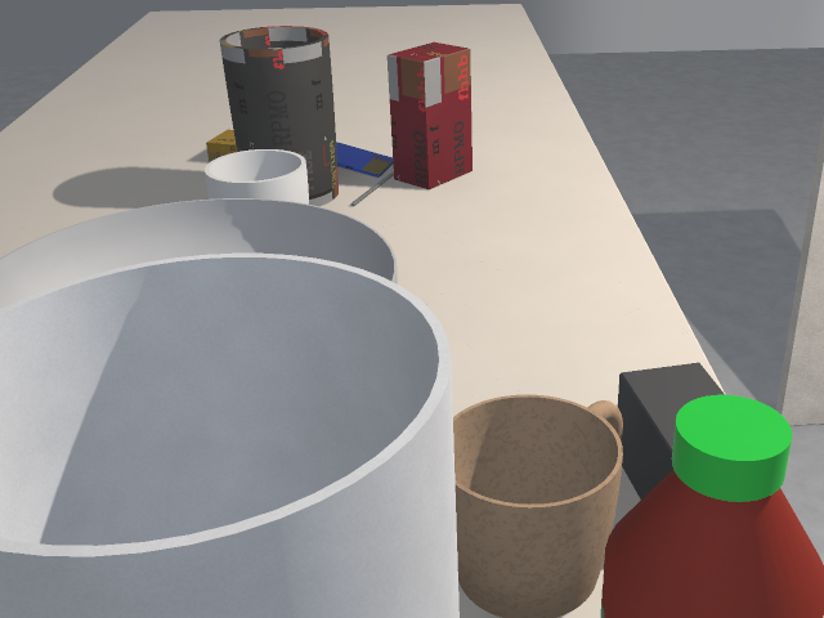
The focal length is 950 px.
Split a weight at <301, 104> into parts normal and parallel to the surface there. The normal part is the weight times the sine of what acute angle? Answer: 1 degree
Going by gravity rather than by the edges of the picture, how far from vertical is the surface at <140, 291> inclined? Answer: 0 degrees
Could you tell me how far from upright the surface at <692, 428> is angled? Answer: 90 degrees
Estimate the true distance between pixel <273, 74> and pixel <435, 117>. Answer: 5.8 inches
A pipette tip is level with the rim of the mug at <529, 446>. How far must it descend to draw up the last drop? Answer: 2.6 inches
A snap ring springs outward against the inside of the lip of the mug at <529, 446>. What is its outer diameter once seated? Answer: 2.9 inches
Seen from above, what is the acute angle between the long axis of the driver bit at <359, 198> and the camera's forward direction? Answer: 26 degrees
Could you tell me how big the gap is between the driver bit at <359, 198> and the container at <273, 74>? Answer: 0.8 inches
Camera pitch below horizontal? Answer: 28 degrees
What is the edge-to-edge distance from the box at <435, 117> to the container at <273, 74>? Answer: 2.0 inches
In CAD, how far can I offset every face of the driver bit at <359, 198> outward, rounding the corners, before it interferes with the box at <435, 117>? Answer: 0.2 inches
